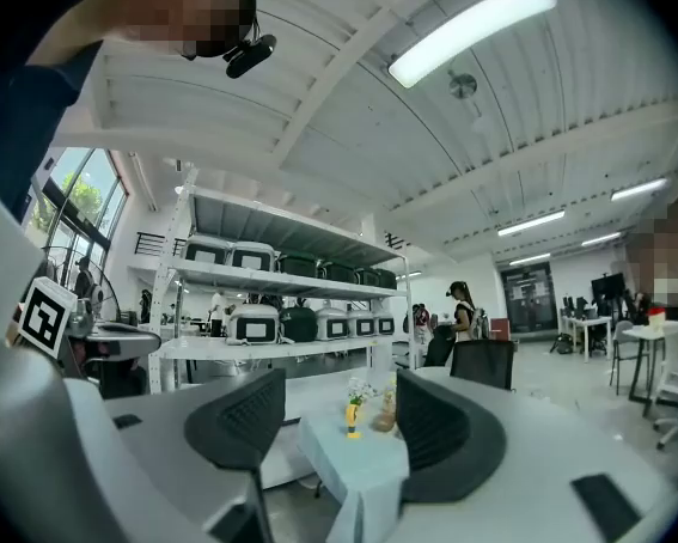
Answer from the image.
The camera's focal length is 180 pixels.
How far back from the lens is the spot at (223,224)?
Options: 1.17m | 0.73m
1.17m

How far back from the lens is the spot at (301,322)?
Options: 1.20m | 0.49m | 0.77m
1.20m

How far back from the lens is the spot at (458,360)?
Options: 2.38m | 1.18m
1.18m

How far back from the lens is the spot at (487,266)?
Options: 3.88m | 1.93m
3.88m

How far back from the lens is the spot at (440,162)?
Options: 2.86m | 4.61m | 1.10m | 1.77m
1.77m

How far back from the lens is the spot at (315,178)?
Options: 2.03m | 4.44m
2.03m

